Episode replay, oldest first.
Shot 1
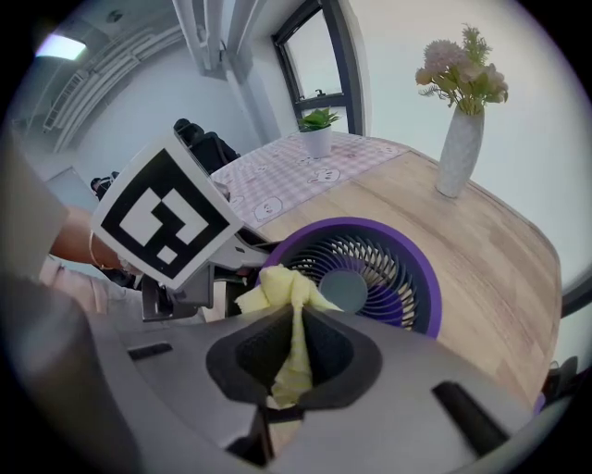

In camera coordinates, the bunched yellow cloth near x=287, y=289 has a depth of 11.7 centimeters.
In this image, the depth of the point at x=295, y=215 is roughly 29.7 centimeters.
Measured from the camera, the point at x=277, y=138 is 162.0 centimeters away.
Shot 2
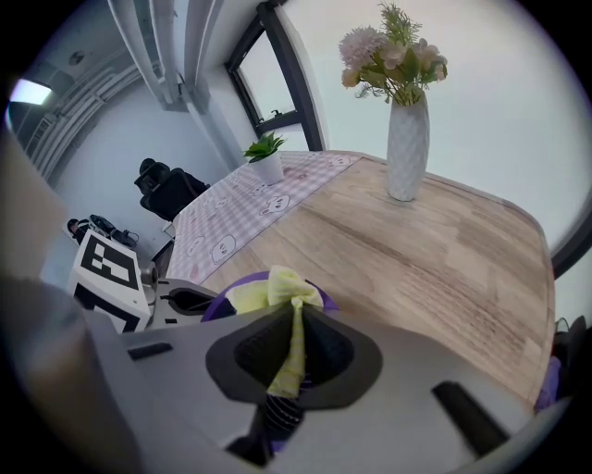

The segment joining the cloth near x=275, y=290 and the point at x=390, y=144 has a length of 28.0 centimeters.
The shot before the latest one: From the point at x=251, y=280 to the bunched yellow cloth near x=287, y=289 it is 4.6 centimeters.
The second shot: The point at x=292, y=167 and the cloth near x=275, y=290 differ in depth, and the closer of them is the cloth near x=275, y=290.
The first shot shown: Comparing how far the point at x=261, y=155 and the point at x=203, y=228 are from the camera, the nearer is the point at x=203, y=228.
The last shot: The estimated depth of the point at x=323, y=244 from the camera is 24.1 centimeters.
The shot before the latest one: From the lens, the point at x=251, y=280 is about 13.8 centimeters away.
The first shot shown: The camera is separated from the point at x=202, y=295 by 8.7 centimeters.
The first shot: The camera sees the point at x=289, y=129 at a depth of 149.6 centimeters.
